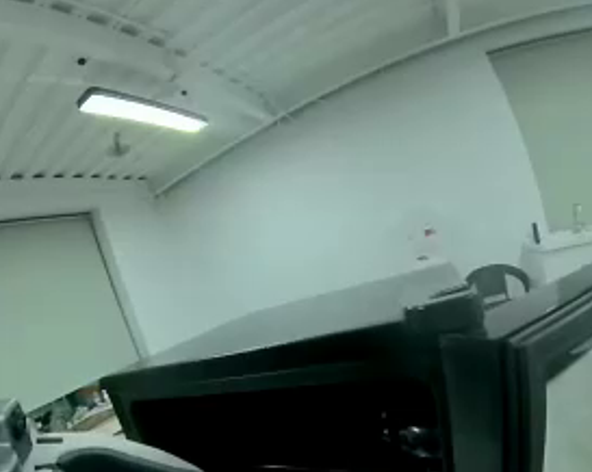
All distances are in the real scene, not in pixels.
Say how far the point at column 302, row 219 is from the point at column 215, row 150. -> Around 134 cm.
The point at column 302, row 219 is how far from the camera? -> Estimated at 360 cm.
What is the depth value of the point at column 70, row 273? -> I'd estimate 311 cm.
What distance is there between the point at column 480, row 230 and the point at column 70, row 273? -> I'd say 410 cm.
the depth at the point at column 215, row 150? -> That's 394 cm.
